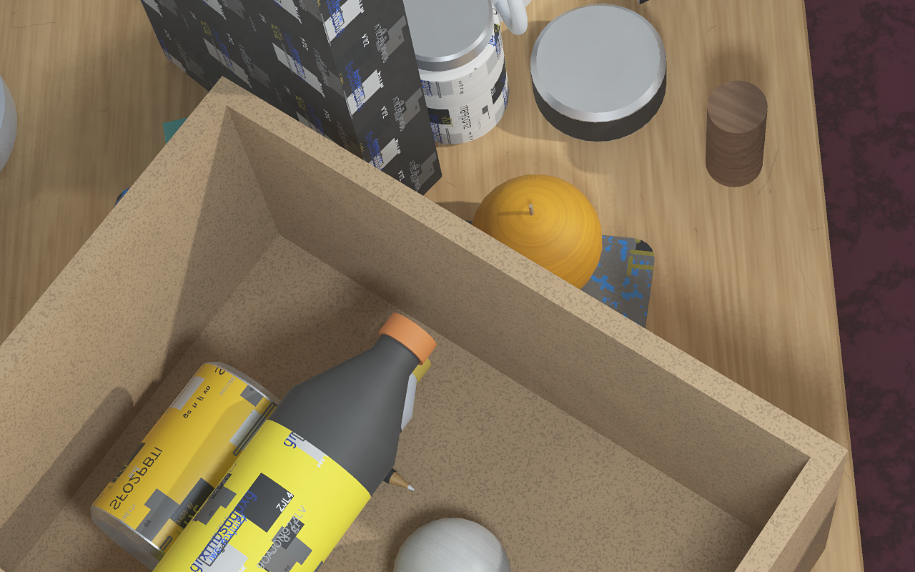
* **the jar at (459, 66) distance to camera (cm):** 121.9
* **measured distance the spot at pixel (435, 125) to the spot at pixel (630, 210) (cm):** 13.2
* **estimated depth of the cylinder at (735, 133) (cm):** 120.9
* **range to the can at (181, 461) (cm):** 111.4
* **measured depth of the spot at pixel (282, 463) (cm):** 106.8
* **the spot at pixel (630, 210) range from camera (cm):** 127.4
* **foreground pick, the spot at pixel (708, 204) vs the spot at pixel (301, 457):** spot at pixel (301, 457)
* **the spot at pixel (530, 335) camera distance (cm):** 113.9
